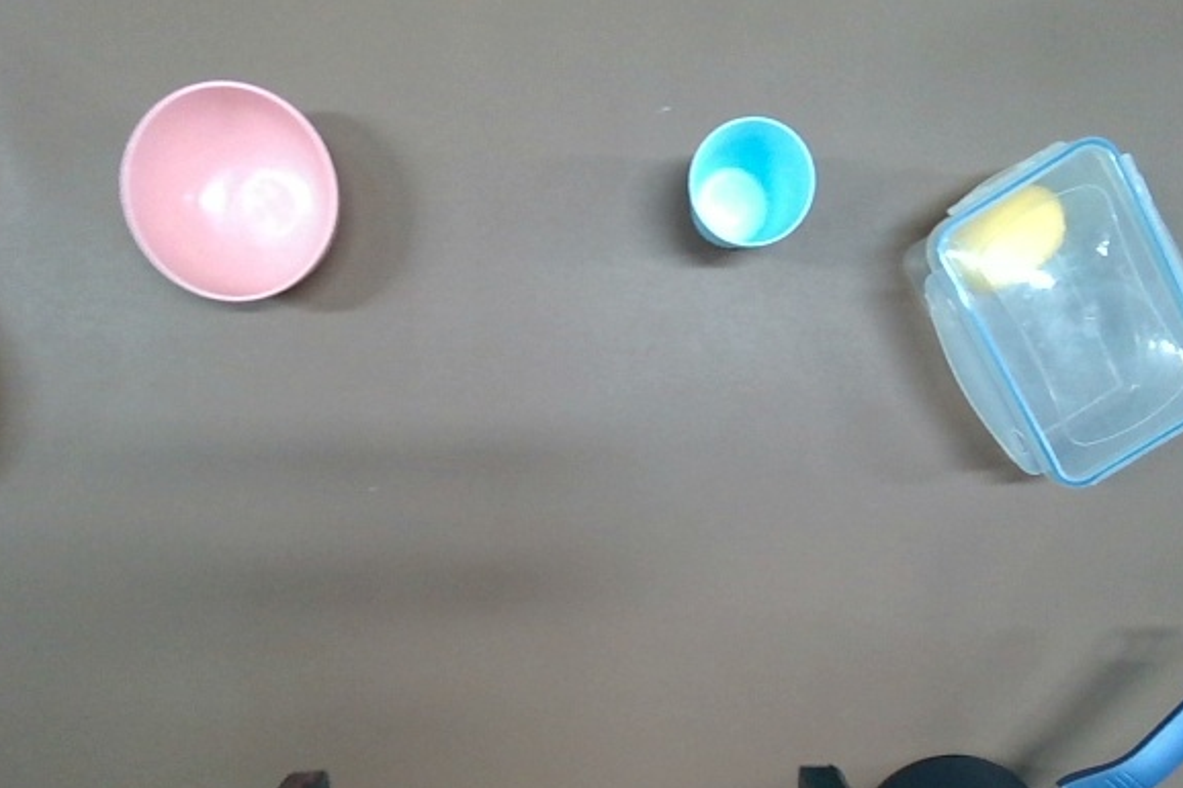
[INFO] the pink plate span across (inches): 5
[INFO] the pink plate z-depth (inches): 22
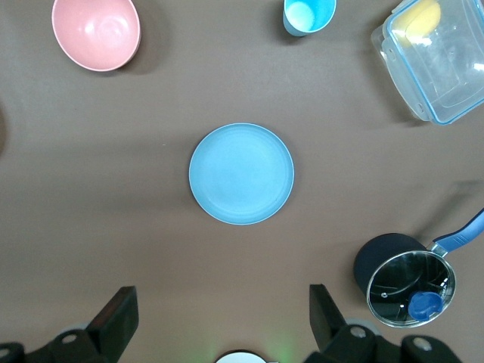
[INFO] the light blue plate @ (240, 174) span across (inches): 8
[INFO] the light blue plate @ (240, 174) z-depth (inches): 23
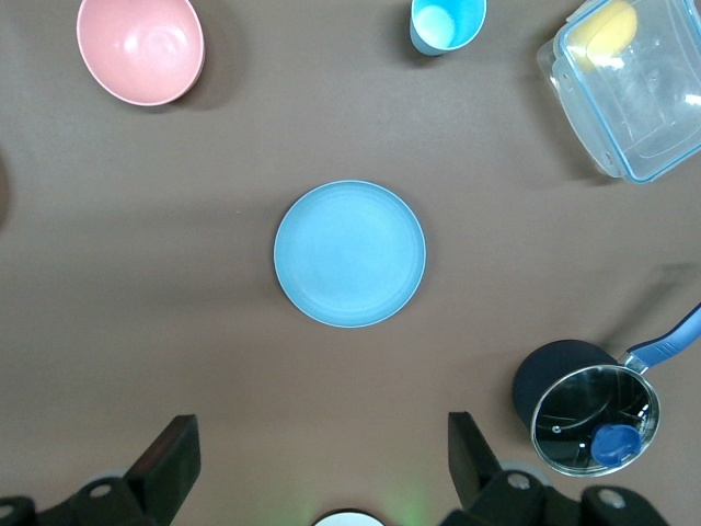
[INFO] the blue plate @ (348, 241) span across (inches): 8
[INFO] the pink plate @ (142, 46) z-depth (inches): 20
